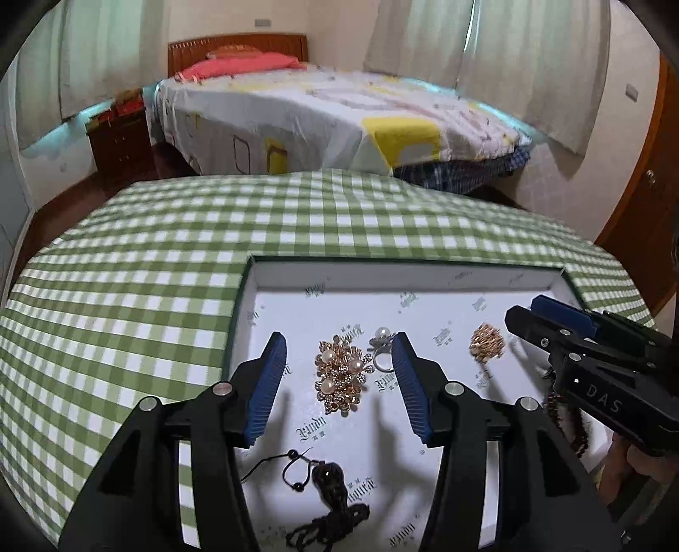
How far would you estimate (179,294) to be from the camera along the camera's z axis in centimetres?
19.0

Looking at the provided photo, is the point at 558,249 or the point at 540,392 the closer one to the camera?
the point at 540,392

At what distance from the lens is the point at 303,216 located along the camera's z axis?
0.899 ft

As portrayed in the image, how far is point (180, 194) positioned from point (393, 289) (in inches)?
11.91

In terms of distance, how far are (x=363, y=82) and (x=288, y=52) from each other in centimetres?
164.4

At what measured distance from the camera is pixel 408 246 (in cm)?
26.2

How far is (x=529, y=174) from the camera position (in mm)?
1231

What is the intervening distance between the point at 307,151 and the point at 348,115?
10.5cm

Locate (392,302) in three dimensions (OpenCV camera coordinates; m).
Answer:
(0.042, 0.023, 0.208)

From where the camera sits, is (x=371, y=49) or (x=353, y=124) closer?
(x=353, y=124)

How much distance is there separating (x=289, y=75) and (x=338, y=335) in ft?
4.684

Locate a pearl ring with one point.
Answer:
[382, 350]

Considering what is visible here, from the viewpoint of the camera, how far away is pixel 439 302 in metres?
0.213

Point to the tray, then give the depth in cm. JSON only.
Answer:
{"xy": [458, 271], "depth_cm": 20.8}

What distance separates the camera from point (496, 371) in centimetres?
17.0

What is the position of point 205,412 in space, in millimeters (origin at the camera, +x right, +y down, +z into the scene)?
(-39, 40, 61)

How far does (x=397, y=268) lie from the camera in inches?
7.87

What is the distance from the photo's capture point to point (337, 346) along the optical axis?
16.9 centimetres

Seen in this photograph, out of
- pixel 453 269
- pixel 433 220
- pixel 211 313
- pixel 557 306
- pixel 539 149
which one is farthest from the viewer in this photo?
pixel 539 149

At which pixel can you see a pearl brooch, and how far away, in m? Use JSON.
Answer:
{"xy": [339, 375], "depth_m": 0.155}
